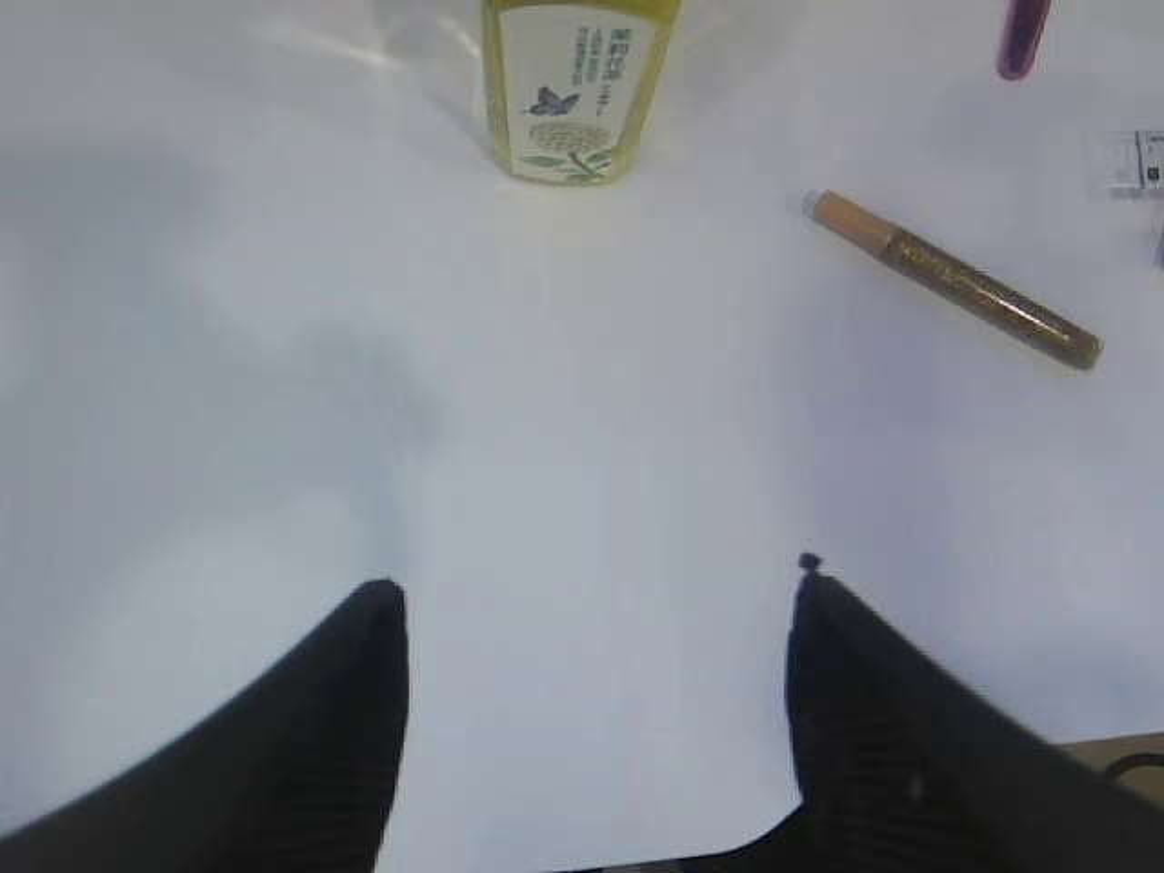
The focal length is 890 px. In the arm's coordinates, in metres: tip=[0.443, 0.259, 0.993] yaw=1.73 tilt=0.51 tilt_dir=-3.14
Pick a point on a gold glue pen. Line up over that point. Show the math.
Gold glue pen: pixel (953, 279)
Where the gripper would land: (539, 569)
Offset right in the picture: about 0.166 m
Offset up in the picture: about 0.116 m
Picture right, in the arm's axes = (cos(yaw), sin(yaw)) = (cos(1.73), sin(1.73)) = (-0.159, 0.987)
Picture up, in the arm's axes = (-sin(yaw), cos(yaw)) = (-0.987, -0.159)
Move = offset right * picture right + offset up * picture up = 0.166 * (-0.159, 0.987) + 0.116 * (-0.987, -0.159) = (-0.141, 0.145) m
Goal = tip + move = (0.443, 0.259) + (-0.141, 0.145) = (0.302, 0.404) m
Length of the move = sqrt((-0.141)^2 + 0.145^2) = 0.202 m
Already lined up (within 0.02 m)? 0.202 >= 0.02, so no
